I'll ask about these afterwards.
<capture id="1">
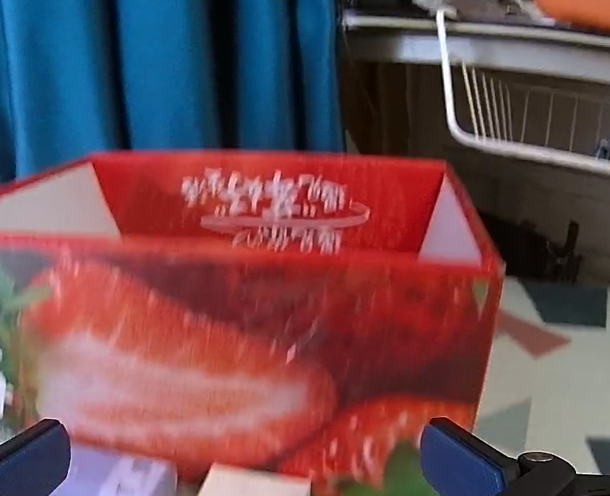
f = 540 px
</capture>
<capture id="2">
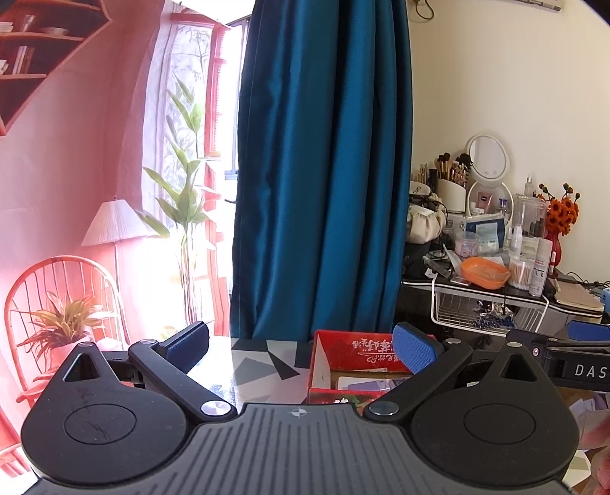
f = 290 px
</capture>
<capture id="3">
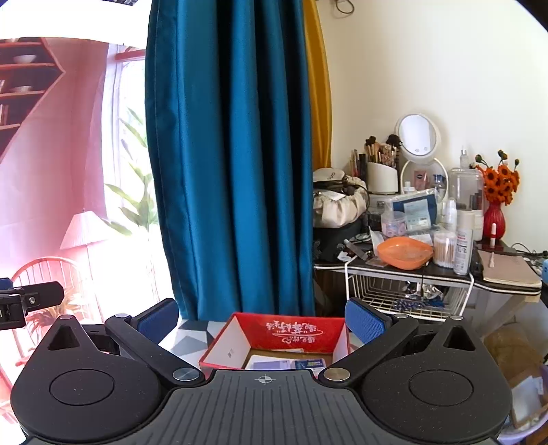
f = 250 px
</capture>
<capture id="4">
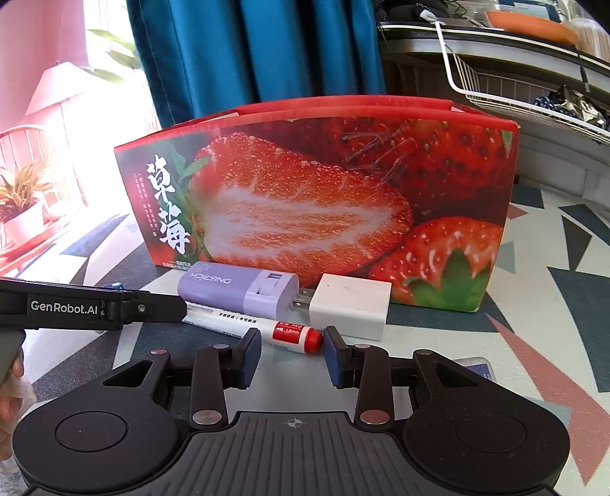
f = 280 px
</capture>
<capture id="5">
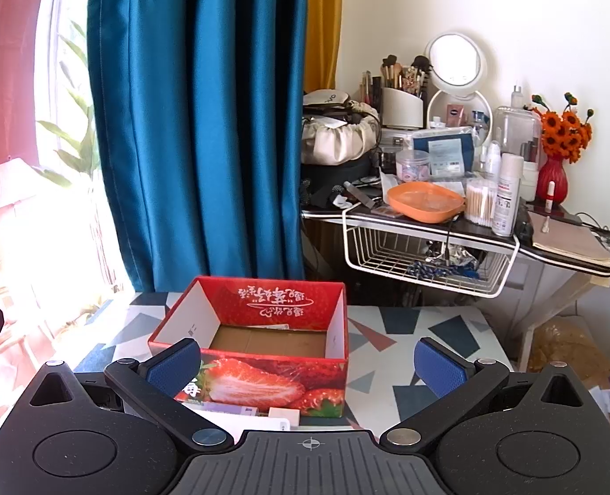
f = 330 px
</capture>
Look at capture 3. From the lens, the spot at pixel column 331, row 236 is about 29.0 inches away.
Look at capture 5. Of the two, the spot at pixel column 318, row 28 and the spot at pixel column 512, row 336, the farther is the spot at pixel column 512, row 336.
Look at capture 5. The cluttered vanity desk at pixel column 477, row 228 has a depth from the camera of 22.8 inches.
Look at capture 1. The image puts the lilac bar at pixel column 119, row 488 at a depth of 8.4 inches.
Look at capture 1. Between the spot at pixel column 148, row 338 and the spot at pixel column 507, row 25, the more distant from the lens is the spot at pixel column 507, row 25.
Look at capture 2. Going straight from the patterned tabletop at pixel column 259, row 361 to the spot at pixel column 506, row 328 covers 27.9 inches.
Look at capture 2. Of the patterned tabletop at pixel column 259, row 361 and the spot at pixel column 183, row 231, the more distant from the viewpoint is the spot at pixel column 183, row 231.
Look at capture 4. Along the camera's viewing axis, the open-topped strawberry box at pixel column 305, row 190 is 6.5 inches out.
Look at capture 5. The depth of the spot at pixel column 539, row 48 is 28.4 inches.
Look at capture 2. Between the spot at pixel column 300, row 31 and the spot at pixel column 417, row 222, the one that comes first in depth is the spot at pixel column 300, row 31.
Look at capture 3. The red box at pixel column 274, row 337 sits 25.9 inches from the camera.
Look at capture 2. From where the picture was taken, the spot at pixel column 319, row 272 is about 28.3 inches away.
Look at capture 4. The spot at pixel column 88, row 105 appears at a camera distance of 22.2 inches.
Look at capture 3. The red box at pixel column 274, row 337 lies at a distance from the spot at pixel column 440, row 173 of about 33.0 inches.
